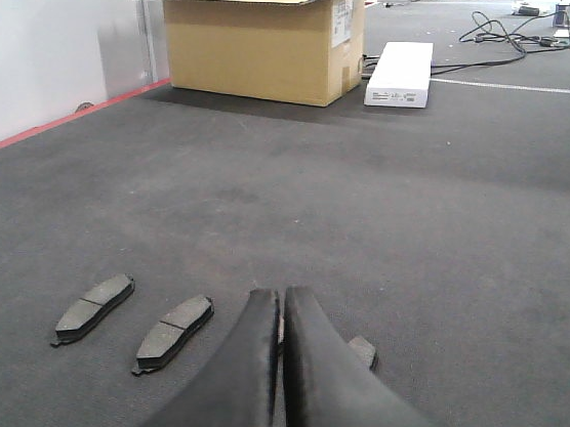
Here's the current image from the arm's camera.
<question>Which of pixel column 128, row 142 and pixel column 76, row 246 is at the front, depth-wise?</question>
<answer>pixel column 76, row 246</answer>
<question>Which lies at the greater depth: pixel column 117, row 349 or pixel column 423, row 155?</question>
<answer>pixel column 423, row 155</answer>
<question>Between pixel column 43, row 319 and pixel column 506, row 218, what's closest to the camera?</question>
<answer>pixel column 43, row 319</answer>
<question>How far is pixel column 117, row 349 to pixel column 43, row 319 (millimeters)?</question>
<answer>102</answer>
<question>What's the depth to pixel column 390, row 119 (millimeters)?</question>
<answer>1111</answer>
